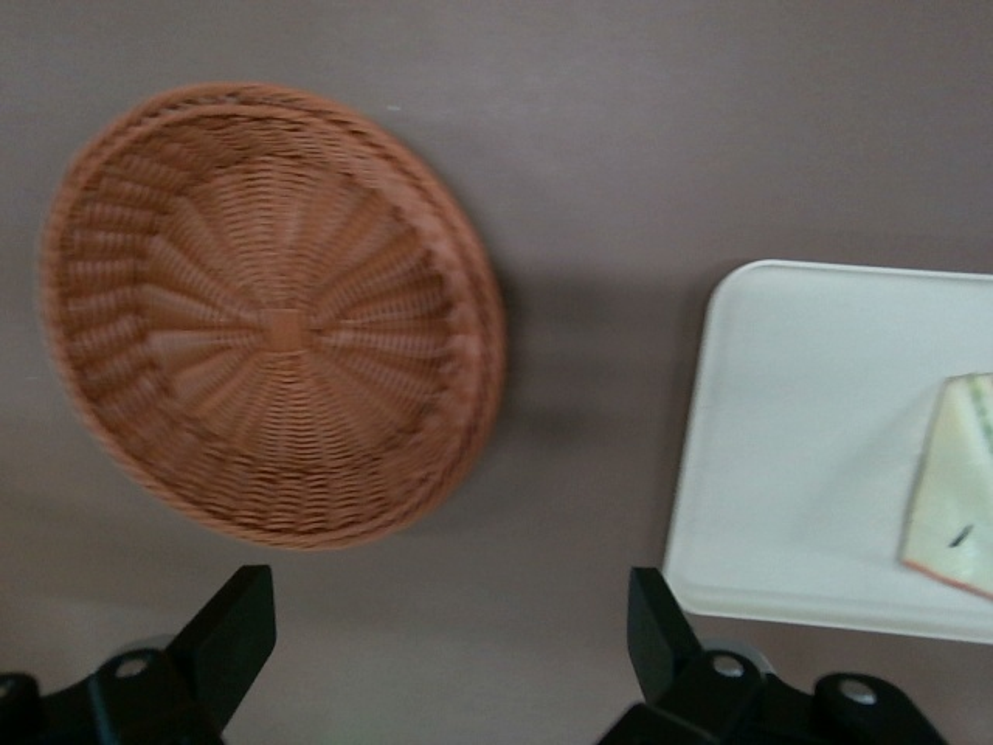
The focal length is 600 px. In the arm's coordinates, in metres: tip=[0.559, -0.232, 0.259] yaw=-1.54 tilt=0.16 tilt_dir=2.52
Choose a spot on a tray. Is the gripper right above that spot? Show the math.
Tray: pixel (806, 452)
Spot straight below the gripper: (517, 347)
Error right in the picture ≈ 0.199 m
Error up in the picture ≈ -0.073 m
Picture right, in the arm's axes = (cos(yaw), sin(yaw)) = (cos(-1.54), sin(-1.54)) = (0.031, -1.000)
Picture up, in the arm's axes = (-sin(yaw), cos(yaw)) = (1.000, 0.031)
Move = error right × picture right + error up × picture up = 0.199 × (0.031, -1.000) + (-0.073) × (1.000, 0.031) = (-0.067, -0.201) m
Target = tip + move = (0.559, -0.232) + (-0.067, -0.201) = (0.492, -0.433) m
Distance to move = √((-0.067)² + (-0.201)²) = 0.212 m
Lined up (within 0.02 m)? 0.212 ≥ 0.02, so no
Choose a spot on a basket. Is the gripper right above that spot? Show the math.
Basket: pixel (270, 317)
Spot straight below the gripper: (517, 347)
Error right in the picture ≈ -0.165 m
Error up in the picture ≈ 0.023 m
Picture right, in the arm's axes = (cos(yaw), sin(yaw)) = (cos(-1.54), sin(-1.54)) = (0.031, -1.000)
Picture up, in the arm's axes = (-sin(yaw), cos(yaw)) = (1.000, 0.031)
Move = error right × picture right + error up × picture up = -0.165 × (0.031, -1.000) + 0.023 × (1.000, 0.031) = (0.018, 0.166) m
Target = tip + move = (0.559, -0.232) + (0.018, 0.166) = (0.577, -0.066) m
Distance to move = √(0.018² + 0.166²) = 0.167 m
Lined up (within 0.02 m)? 0.167 ≥ 0.02, so no
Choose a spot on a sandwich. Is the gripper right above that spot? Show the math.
Sandwich: pixel (953, 489)
Spot straight below the gripper: (517, 347)
Error right in the picture ≈ 0.300 m
Error up in the picture ≈ -0.098 m
Picture right, in the arm's axes = (cos(yaw), sin(yaw)) = (cos(-1.54), sin(-1.54)) = (0.031, -1.000)
Picture up, in the arm's axes = (-sin(yaw), cos(yaw)) = (1.000, 0.031)
Move = error right × picture right + error up × picture up = 0.300 × (0.031, -1.000) + (-0.098) × (1.000, 0.031) = (-0.089, -0.303) m
Target = tip + move = (0.559, -0.232) + (-0.089, -0.303) = (0.470, -0.535) m
Distance to move = √((-0.089)² + (-0.303)²) = 0.316 m
Lined up (within 0.02 m)? 0.316 ≥ 0.02, so no
